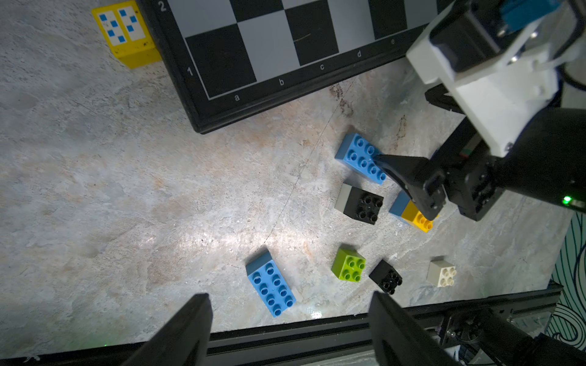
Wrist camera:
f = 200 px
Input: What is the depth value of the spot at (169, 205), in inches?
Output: 7.8 in
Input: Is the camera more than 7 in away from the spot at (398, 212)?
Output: Yes
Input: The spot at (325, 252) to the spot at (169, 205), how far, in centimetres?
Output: 18.6 cm
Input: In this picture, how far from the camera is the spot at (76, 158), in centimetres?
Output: 17.0 cm
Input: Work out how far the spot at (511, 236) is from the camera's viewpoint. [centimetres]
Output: 38.9 cm
